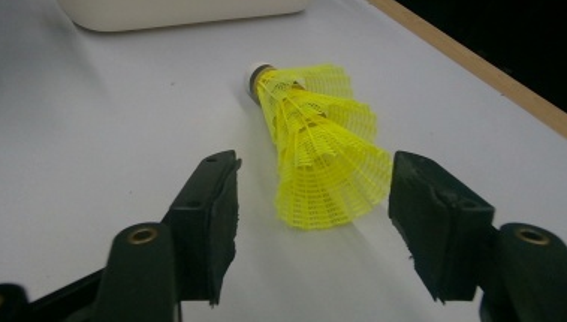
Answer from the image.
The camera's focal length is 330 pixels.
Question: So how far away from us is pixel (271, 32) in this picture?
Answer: I'd estimate 12.6in.

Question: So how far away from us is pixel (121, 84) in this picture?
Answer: I'd estimate 9.2in.

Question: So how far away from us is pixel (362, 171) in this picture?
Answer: I'd estimate 7.5in.

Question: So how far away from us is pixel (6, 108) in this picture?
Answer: I'd estimate 7.9in.

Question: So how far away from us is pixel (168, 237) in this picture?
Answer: I'd estimate 2.6in.

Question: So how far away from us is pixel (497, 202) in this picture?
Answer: I'd estimate 8.9in.

